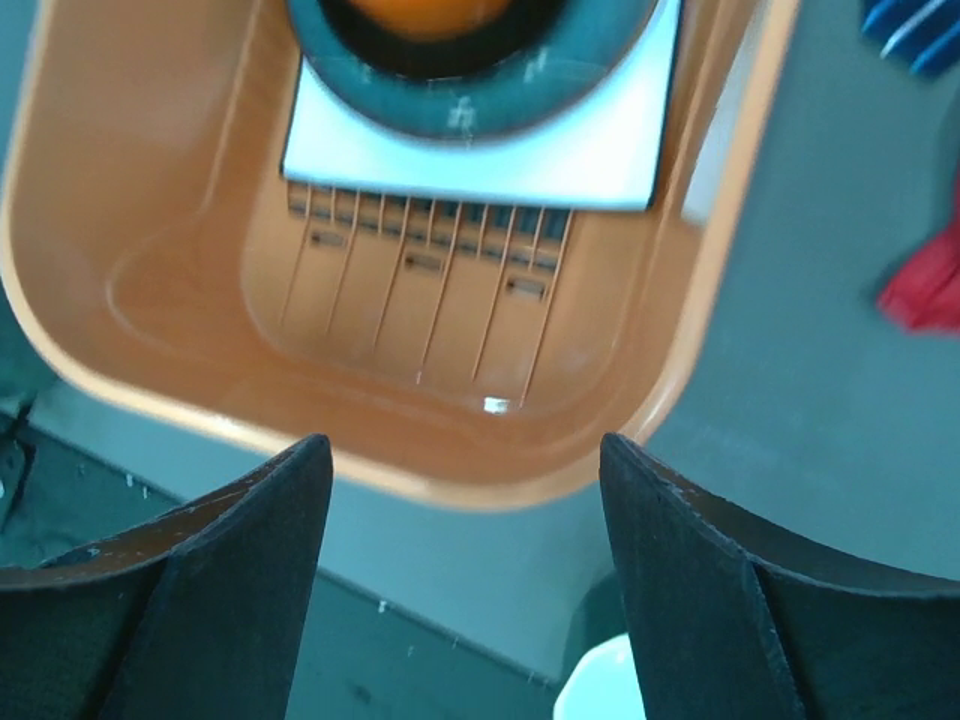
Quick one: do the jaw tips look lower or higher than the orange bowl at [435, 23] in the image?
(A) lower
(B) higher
A
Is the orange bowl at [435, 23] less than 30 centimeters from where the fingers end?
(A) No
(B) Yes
B
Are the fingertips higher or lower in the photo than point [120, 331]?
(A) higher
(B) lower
B
